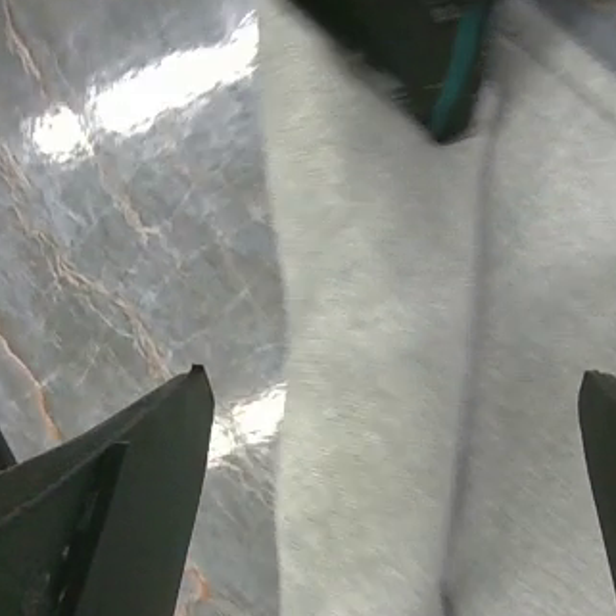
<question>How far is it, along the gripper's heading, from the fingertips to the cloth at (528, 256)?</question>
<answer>Around 2.9 inches.</answer>
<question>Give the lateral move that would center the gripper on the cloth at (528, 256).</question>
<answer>1.6 inches right.</answer>
